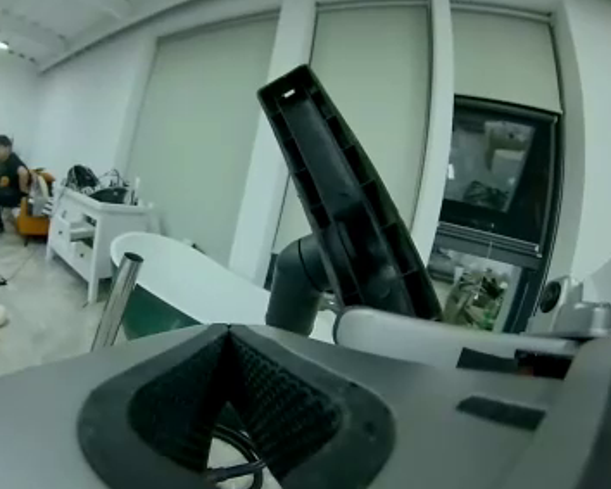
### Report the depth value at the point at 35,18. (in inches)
53.4 in

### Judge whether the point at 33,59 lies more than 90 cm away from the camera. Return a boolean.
True

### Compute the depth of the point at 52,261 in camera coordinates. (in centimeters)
171.7 cm

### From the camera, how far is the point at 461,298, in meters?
1.535 m

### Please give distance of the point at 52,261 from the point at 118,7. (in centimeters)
272.2 cm

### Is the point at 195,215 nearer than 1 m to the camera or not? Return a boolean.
False

